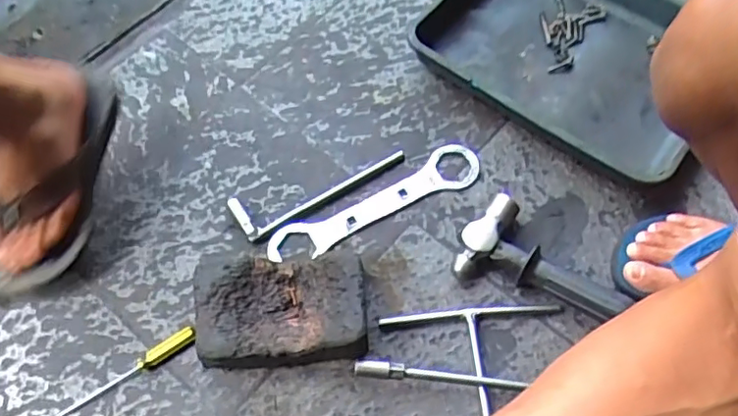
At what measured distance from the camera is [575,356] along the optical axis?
38.1cm

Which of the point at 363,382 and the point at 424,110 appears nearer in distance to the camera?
the point at 363,382

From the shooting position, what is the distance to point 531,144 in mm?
739

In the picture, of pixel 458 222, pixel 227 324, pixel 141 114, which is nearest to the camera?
pixel 227 324

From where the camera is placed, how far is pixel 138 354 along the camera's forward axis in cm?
64.6

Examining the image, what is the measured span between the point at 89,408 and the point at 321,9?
0.578 metres

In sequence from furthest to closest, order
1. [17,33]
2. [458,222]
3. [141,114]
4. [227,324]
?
[17,33] > [141,114] > [458,222] > [227,324]

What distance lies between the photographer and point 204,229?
70.6 cm

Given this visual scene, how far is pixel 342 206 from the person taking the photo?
71.0 centimetres

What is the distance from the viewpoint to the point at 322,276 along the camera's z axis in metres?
0.628

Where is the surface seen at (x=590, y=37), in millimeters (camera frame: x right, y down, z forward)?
(292, -225, 797)

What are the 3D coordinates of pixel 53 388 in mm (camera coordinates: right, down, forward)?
(-331, 189, 633)

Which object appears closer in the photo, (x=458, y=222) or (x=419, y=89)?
(x=458, y=222)

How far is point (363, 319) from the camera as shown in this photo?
0.599 meters

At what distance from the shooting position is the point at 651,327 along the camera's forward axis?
37.5cm

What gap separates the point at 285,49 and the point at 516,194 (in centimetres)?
36.6

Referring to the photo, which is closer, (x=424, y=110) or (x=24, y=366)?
(x=24, y=366)

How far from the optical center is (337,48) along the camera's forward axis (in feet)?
2.662

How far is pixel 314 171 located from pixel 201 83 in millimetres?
210

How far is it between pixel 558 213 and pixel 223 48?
0.490 m

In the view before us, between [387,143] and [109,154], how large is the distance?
347 mm

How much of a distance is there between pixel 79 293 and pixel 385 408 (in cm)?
36.4

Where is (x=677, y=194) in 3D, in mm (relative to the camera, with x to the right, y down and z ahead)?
(357, -15, 698)
